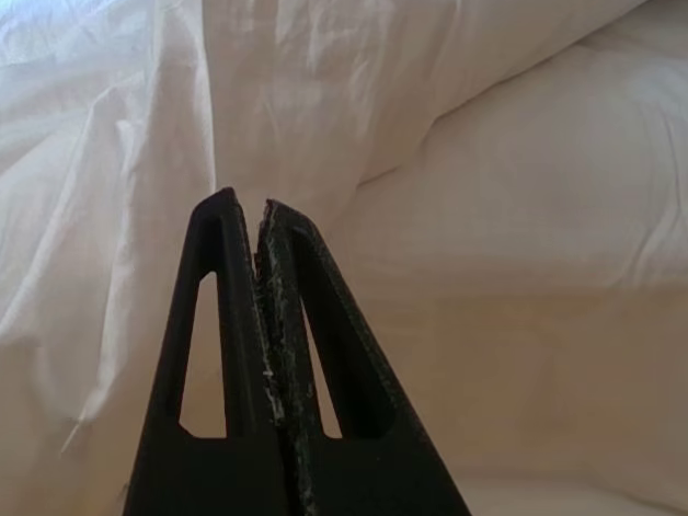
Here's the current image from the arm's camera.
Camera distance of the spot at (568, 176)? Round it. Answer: 0.45 m
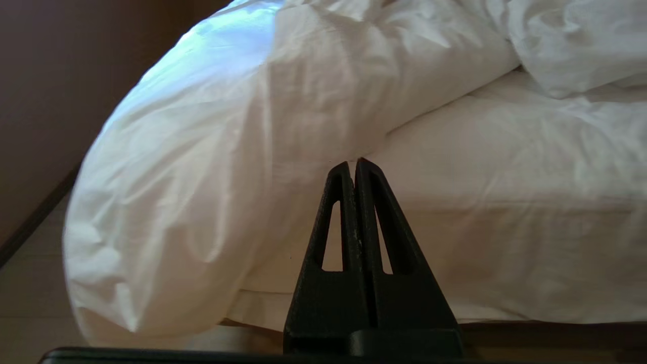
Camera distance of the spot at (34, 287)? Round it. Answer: 0.97 m
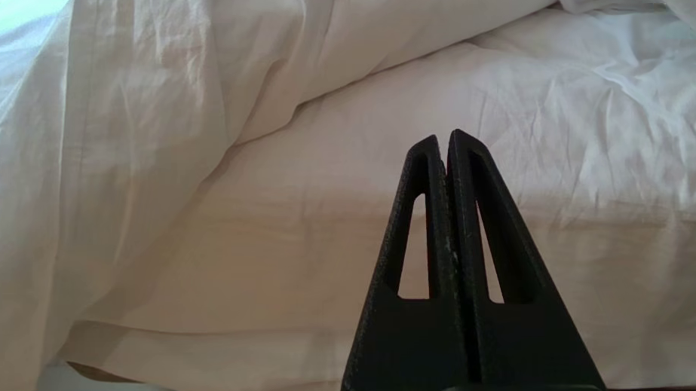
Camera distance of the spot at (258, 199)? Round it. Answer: 0.42 m
